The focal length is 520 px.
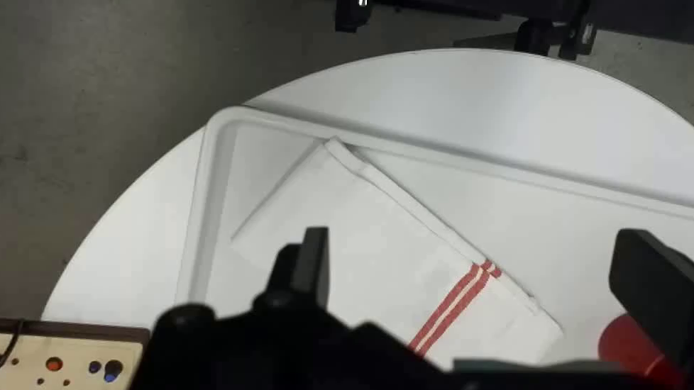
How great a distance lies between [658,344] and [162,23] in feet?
4.052

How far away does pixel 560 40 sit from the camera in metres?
0.518

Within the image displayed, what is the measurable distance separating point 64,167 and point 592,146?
1170 mm

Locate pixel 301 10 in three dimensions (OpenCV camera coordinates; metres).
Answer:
(-0.102, -0.422, 1.193)

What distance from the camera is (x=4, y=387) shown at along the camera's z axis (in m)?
0.506

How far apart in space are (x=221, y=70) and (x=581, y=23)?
0.902 meters

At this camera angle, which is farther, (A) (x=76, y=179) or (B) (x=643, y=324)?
(A) (x=76, y=179)

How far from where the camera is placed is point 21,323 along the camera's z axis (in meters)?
0.509

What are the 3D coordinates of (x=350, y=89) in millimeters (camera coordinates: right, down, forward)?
(4, -100, 492)

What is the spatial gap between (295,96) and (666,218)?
1.369ft

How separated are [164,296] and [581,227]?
439 millimetres

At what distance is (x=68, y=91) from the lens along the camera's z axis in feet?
3.960

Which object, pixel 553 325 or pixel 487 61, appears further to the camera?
pixel 553 325

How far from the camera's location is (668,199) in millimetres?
546

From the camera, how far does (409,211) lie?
0.523m

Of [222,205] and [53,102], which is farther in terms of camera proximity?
[53,102]

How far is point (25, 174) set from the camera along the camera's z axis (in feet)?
4.102

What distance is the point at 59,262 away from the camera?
4.335 feet

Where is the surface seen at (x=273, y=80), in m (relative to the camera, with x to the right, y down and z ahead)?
(-0.172, -0.270, 1.230)

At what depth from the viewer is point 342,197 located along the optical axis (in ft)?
1.687

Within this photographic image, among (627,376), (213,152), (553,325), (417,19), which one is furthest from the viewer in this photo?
(417,19)

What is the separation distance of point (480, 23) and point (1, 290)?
1330 mm

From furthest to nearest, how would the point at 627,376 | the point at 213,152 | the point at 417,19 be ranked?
the point at 417,19 > the point at 213,152 > the point at 627,376
